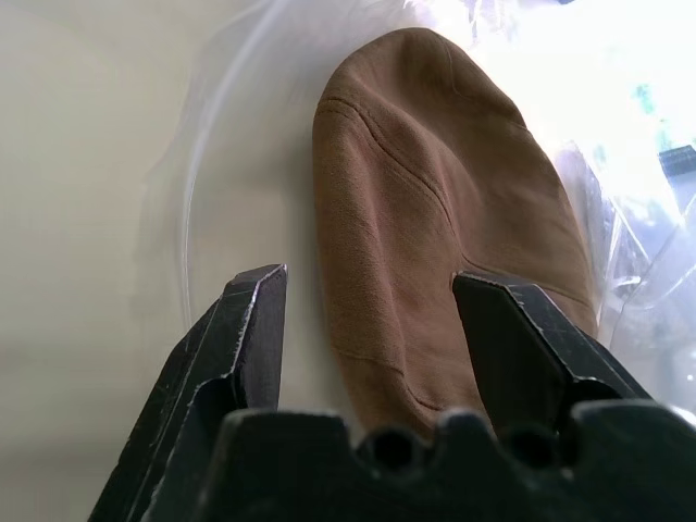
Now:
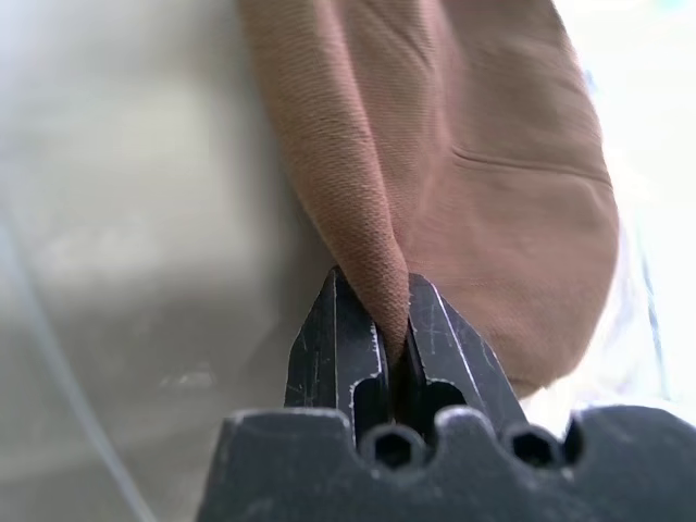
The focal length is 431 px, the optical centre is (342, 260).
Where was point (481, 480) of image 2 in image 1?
on the gripper
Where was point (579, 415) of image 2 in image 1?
on the gripper
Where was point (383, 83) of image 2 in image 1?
[407, 229]
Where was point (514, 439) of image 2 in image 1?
on the gripper
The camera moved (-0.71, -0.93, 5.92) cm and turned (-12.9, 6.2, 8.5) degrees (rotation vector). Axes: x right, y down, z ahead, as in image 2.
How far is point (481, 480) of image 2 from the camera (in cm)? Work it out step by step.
Same point in image 1: it moves with the camera, so can't triangulate
Estimated depth ≈ 4.8 cm
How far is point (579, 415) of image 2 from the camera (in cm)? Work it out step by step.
Same point in image 1: it moves with the camera, so can't triangulate
Estimated depth ≈ 5.4 cm
